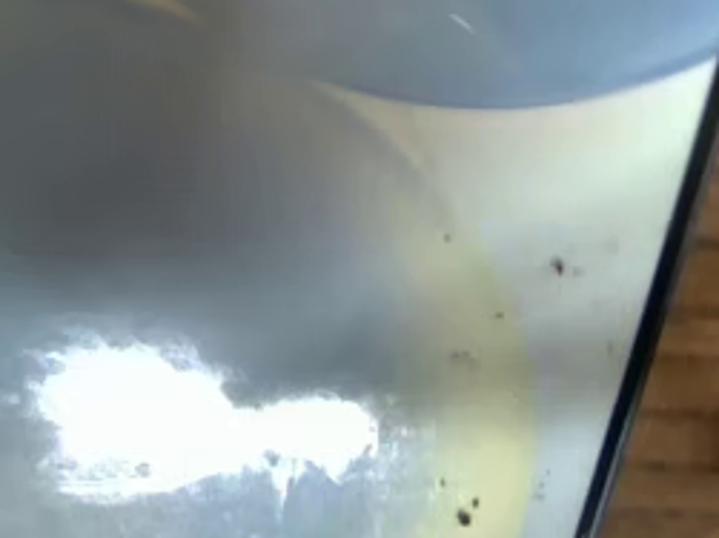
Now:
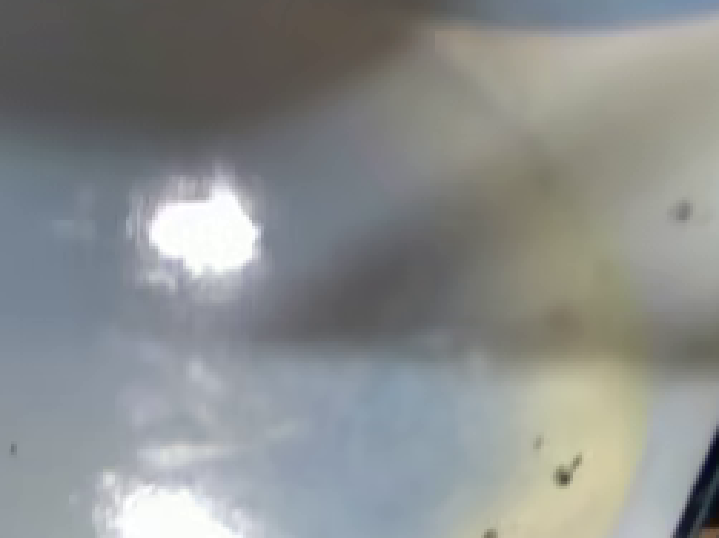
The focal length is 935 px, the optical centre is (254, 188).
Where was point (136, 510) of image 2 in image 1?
out of view
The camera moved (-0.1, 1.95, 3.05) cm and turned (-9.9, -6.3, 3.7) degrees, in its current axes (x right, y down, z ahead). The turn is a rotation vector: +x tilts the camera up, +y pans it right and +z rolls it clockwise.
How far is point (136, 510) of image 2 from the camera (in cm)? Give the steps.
In image 1: out of view, so can't triangulate
Depth ≈ 8.8 cm
